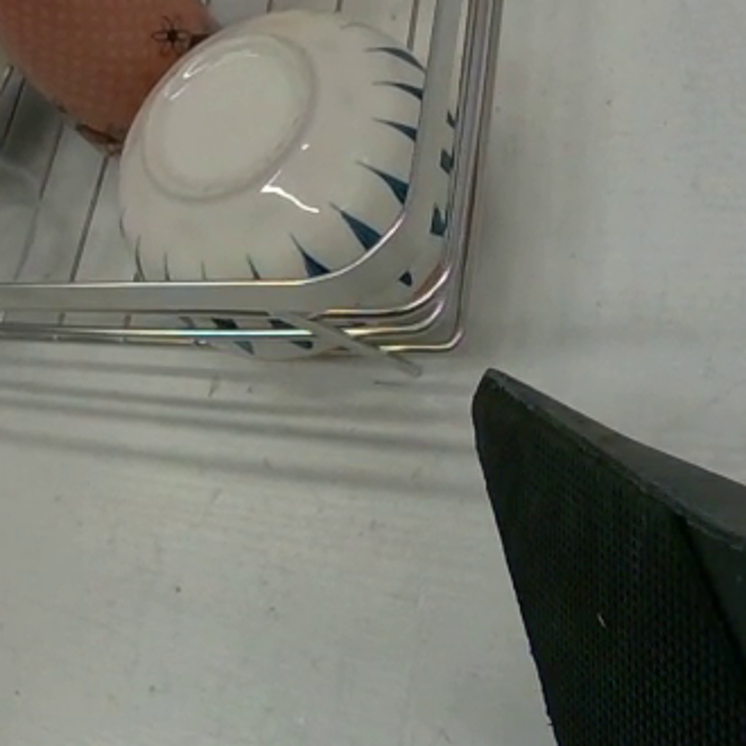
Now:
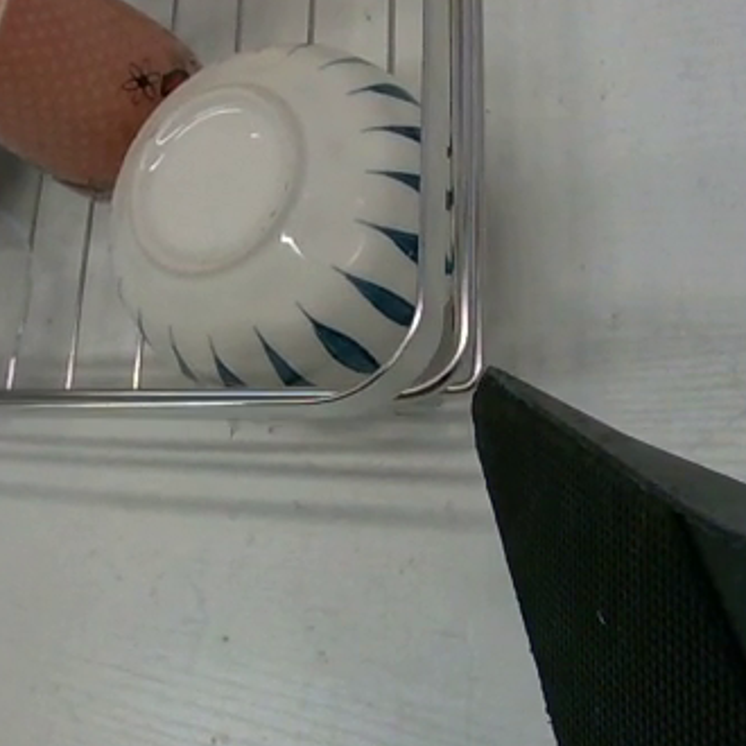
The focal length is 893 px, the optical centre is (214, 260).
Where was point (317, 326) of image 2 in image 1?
[307, 259]
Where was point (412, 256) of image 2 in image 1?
[402, 200]
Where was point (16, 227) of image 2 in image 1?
[29, 179]
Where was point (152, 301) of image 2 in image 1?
[152, 227]
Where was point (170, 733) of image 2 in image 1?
[109, 679]
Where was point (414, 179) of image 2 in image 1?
[412, 132]
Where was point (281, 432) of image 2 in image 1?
[259, 393]
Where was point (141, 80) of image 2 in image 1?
[171, 34]
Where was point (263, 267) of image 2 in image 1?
[263, 197]
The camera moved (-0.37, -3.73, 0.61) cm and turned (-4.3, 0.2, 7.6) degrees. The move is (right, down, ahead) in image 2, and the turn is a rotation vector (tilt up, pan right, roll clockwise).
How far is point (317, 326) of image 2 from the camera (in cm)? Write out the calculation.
In image 1: (307, 259)
Lens distortion: small
Without the rotation = (307, 259) rotated by (4.3, -0.2, -7.6) degrees = (299, 180)
Shift in y = 180 − 326 = -146 px
Pixels from centre = 180 − 260 = -80 px
Depth = (focal length × move down − pixels from centre × move ahead) ÷ shift = (893 × (-3.73) − (-80) × 0.61) ÷ (-146) = (-3330.89 − (-48.8)) ÷ (-146) = -3282.09 ÷ (-146) = 22.5 cm
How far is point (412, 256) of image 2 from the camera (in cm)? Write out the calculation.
In image 1: (402, 200)
Lens distortion: small
Without the rotation = (402, 200) rotated by (4.3, -0.2, -7.6) degrees = (386, 108)
Shift in y = 108 − 256 = -148 px
Pixels from centre = 108 − 260 = -152 px
Depth = (focal length × move down − pixels from centre × move ahead) ÷ shift = (893 × (-3.73) − (-152) × 0.61) ÷ (-148) = (-3330.89 − (-92.72)) ÷ (-148) = -3238.17 ÷ (-148) = 21.9 cm
